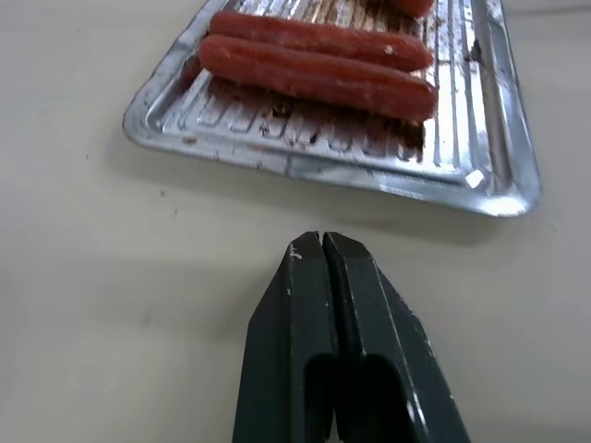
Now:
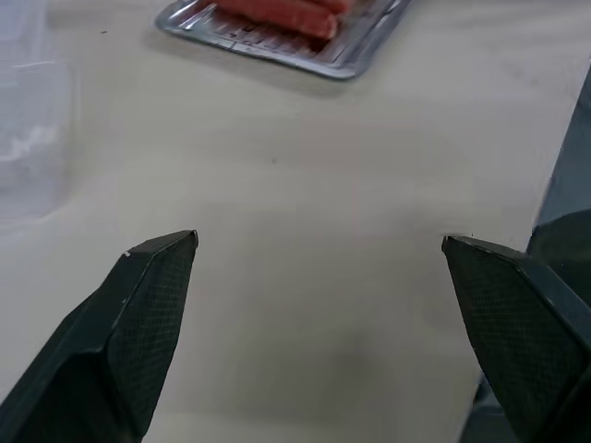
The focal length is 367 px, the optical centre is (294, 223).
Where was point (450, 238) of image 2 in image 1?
on the gripper
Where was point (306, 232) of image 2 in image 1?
out of view
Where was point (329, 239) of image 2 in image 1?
out of view
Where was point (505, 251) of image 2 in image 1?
on the gripper
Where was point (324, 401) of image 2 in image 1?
out of view
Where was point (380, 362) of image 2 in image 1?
out of view
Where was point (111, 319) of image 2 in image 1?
on the gripper
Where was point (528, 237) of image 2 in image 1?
out of view
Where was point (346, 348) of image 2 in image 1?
out of view
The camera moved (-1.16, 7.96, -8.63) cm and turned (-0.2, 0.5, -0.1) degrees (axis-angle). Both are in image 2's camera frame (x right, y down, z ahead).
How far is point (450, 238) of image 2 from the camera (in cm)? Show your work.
In image 1: it moves with the camera, so can't triangulate
Estimated depth ≈ 10.4 cm
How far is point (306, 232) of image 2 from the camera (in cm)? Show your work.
In image 1: out of view, so can't triangulate
Estimated depth ≈ 14.6 cm
